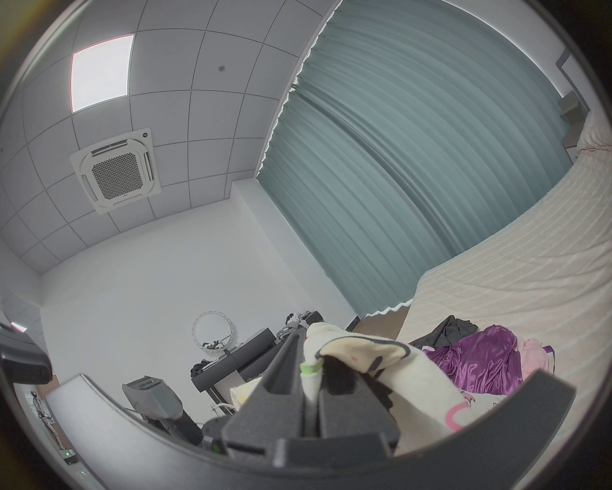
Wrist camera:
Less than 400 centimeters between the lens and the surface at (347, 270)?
Yes

